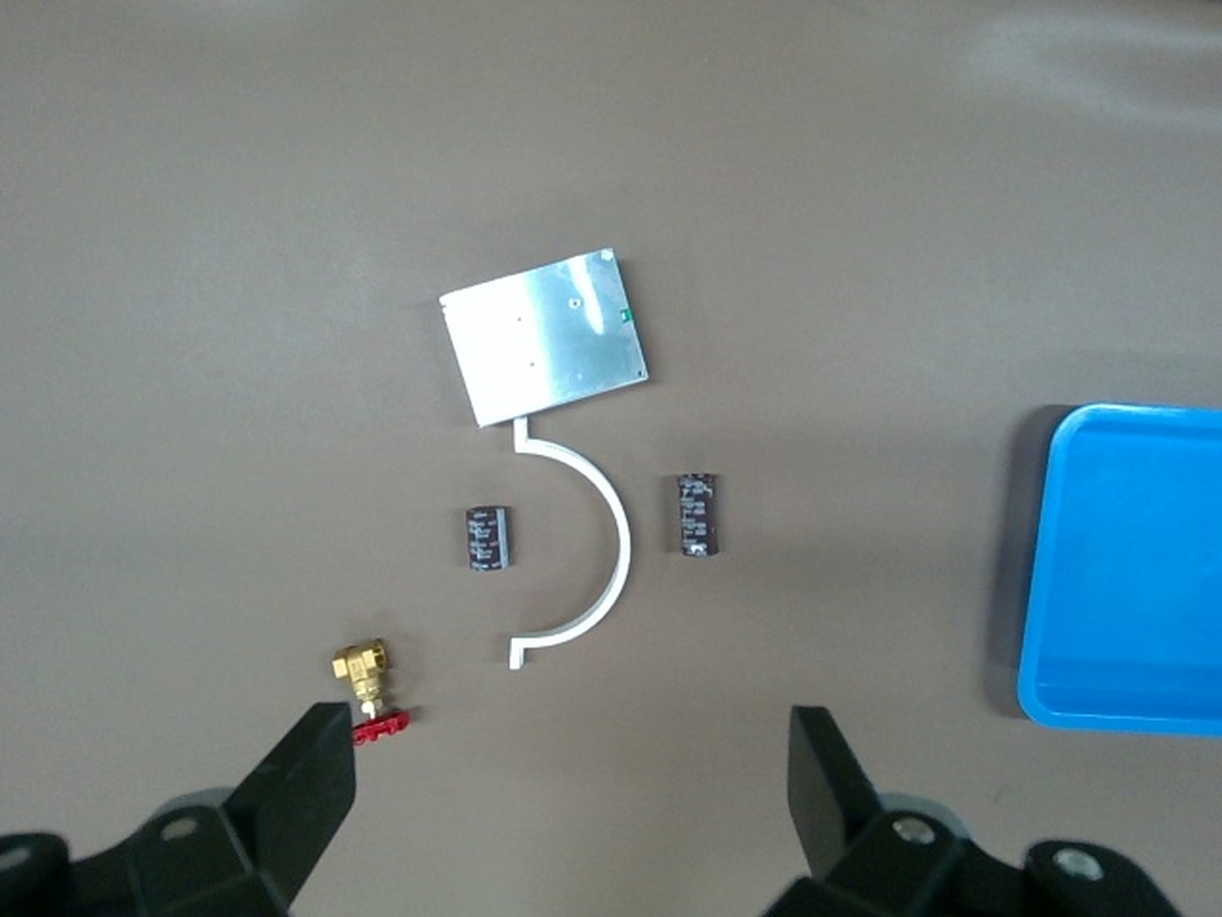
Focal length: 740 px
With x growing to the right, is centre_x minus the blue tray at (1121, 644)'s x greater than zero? No.
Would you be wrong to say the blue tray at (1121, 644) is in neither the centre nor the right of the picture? Yes.
